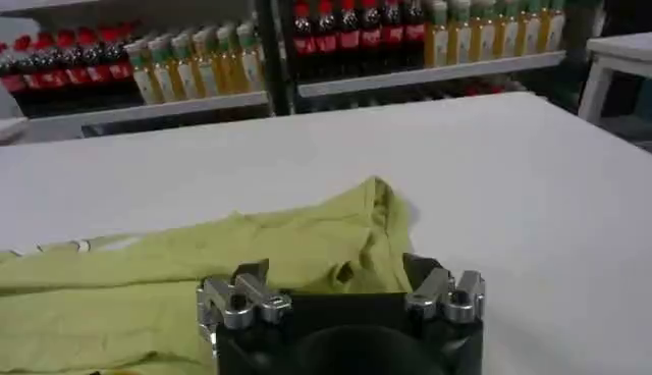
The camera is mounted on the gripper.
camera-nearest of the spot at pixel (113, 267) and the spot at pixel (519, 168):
the spot at pixel (113, 267)
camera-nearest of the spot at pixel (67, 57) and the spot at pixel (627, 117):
the spot at pixel (67, 57)
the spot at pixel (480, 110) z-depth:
57.4 centimetres
